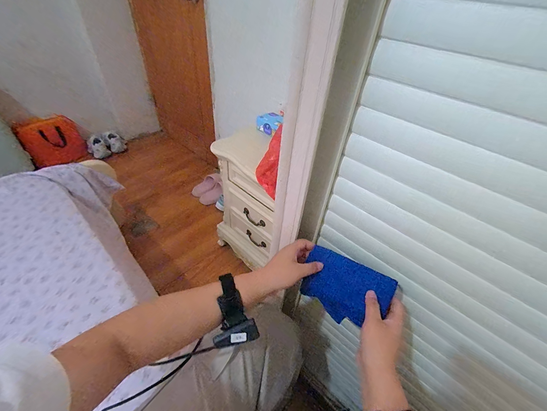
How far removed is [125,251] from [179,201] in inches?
23.02

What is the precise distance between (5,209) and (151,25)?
3.338 feet

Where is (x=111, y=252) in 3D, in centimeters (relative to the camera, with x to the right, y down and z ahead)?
(-64.5, 18.6, 99.5)

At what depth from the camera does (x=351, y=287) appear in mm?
467

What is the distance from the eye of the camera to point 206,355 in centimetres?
45.7

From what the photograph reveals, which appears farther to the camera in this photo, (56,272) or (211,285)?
(56,272)

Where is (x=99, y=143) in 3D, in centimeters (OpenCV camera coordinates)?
(-126.4, -45.2, 182.0)

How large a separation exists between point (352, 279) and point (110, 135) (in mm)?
2023

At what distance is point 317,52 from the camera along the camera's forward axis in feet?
0.992

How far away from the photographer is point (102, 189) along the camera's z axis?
1.166 metres

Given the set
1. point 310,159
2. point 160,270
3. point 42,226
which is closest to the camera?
point 310,159

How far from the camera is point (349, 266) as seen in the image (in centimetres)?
47.5

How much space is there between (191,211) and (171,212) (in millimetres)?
123

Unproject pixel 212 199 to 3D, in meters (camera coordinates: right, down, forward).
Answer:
(-0.403, -0.040, 1.651)

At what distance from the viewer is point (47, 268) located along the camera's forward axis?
712 mm

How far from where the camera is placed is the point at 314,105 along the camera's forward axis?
1.118ft

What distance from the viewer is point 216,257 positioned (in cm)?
142.1

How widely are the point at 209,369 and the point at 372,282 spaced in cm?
33.0

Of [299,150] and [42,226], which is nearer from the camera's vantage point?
[299,150]

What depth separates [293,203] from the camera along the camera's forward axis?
465 mm

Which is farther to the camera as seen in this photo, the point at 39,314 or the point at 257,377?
the point at 39,314

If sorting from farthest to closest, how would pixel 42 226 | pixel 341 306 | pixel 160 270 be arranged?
1. pixel 160 270
2. pixel 42 226
3. pixel 341 306

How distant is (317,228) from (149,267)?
1.221 metres
